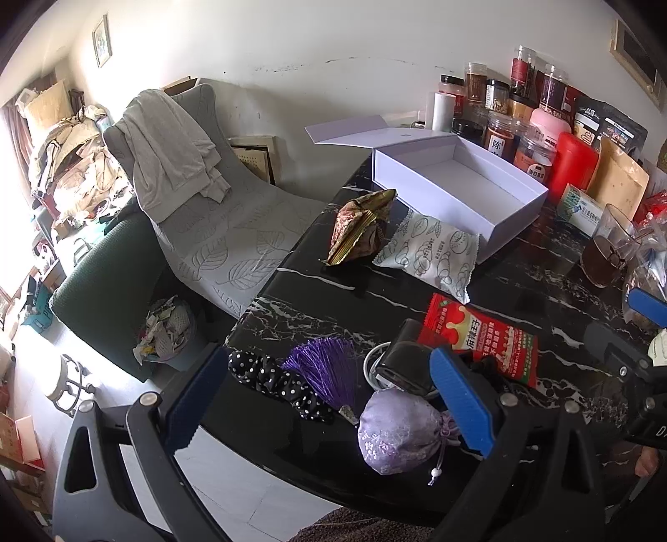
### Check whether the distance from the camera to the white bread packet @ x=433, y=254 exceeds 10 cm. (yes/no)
Yes.

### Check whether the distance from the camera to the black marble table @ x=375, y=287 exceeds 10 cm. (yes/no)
Yes.

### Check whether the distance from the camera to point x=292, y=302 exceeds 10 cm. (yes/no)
Yes.

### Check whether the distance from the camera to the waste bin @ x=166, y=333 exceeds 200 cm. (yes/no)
No.

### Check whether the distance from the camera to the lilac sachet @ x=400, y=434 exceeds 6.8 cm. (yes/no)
Yes.

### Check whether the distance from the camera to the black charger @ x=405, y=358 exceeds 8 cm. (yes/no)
Yes.

